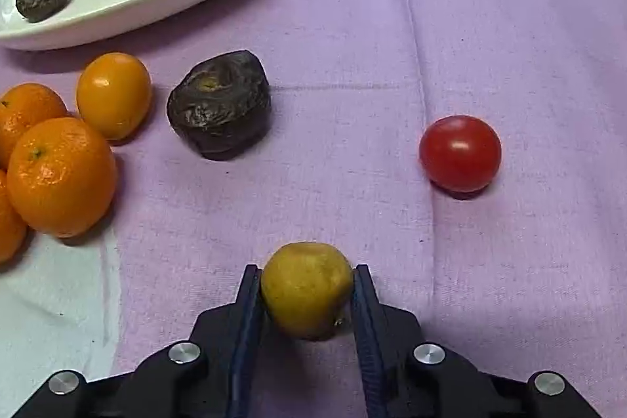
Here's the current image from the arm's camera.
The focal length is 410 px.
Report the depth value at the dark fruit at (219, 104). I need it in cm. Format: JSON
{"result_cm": 15.0}
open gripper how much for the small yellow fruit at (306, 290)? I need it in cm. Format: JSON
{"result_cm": 2.6}
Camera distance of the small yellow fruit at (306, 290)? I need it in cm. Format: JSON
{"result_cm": 10.7}
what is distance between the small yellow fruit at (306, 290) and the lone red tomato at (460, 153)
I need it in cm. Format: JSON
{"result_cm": 7.1}
